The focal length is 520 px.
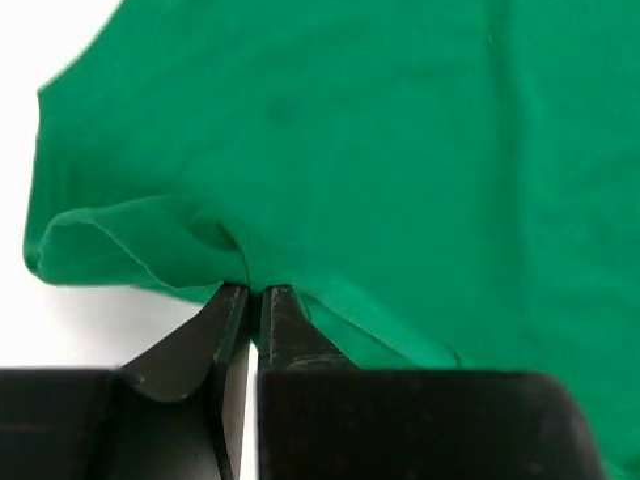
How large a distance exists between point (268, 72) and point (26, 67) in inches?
4.69

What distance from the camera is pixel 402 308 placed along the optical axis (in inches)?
11.55

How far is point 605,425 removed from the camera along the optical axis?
332 mm

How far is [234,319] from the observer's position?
10.7 centimetres

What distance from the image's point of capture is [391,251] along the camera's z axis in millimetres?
287

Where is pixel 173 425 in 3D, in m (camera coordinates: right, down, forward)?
(-0.014, 0.018, 0.049)

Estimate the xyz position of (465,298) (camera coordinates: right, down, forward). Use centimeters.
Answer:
(8.1, 3.3, 29.8)

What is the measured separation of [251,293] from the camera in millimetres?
138

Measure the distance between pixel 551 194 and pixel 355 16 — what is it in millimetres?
144

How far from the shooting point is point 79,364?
272 mm

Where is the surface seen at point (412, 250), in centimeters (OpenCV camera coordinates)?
(5.1, 0.6, 28.8)

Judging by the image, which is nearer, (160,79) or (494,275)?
(160,79)

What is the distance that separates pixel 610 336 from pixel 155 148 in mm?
284

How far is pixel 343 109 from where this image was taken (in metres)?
0.265

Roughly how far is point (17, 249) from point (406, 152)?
0.211 metres

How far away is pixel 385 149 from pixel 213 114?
9.1 centimetres

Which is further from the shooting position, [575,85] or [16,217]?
[575,85]

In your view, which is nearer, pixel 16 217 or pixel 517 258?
pixel 16 217

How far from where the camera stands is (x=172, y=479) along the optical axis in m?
0.059

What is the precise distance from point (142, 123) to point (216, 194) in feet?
0.166

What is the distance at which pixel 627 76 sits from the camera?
28.9cm
